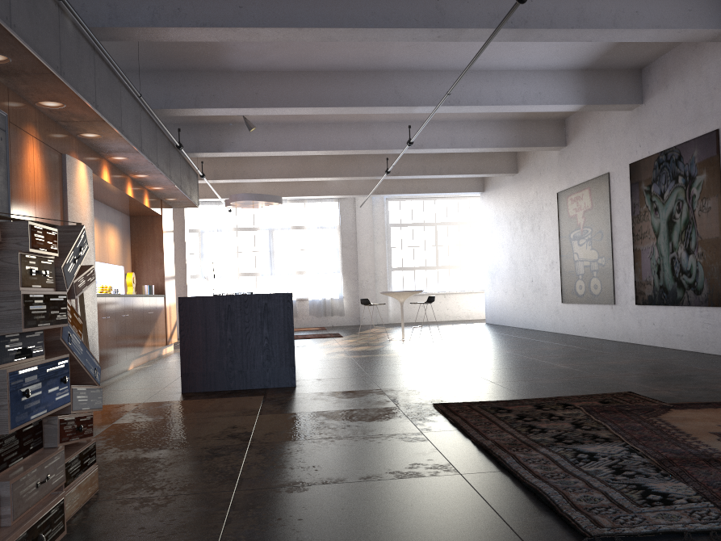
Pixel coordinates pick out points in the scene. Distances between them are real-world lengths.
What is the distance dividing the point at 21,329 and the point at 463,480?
2.05m

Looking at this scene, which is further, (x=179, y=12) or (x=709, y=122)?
(x=709, y=122)

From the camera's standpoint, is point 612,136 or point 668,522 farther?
point 612,136

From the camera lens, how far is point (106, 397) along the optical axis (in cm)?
708

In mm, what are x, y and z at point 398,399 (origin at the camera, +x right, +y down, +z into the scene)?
(327, 1104, 6103)

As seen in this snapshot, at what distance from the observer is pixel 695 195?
29.2 ft

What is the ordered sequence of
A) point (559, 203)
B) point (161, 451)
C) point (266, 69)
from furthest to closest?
1. point (559, 203)
2. point (266, 69)
3. point (161, 451)

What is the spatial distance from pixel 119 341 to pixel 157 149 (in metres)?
2.60

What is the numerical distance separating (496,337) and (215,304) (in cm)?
738

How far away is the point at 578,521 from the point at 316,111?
8.12 m

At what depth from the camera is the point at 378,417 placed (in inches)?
206

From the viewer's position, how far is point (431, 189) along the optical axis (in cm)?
1868

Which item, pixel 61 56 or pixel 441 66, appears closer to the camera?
pixel 61 56

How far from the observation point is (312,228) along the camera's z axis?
2110cm

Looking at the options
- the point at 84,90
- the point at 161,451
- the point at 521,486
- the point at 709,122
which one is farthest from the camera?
the point at 709,122

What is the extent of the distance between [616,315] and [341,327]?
32.9 feet

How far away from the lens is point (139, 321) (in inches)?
412

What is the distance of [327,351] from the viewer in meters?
11.7

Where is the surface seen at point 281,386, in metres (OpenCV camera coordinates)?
(-0.80, 1.18, 7.28)

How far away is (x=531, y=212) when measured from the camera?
1511cm

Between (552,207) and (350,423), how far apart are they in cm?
989

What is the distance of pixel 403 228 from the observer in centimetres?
2164

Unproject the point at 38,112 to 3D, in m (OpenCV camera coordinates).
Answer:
(-2.93, -1.43, 6.62)
